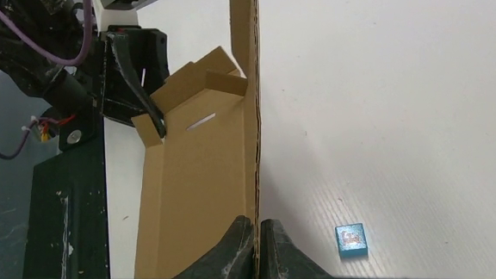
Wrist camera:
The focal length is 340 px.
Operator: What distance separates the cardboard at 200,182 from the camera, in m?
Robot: 0.34 m.
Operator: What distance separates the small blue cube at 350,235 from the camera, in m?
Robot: 0.35 m.
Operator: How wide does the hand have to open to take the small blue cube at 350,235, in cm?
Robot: 3 cm.
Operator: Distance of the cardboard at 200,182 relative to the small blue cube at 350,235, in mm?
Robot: 163 mm.
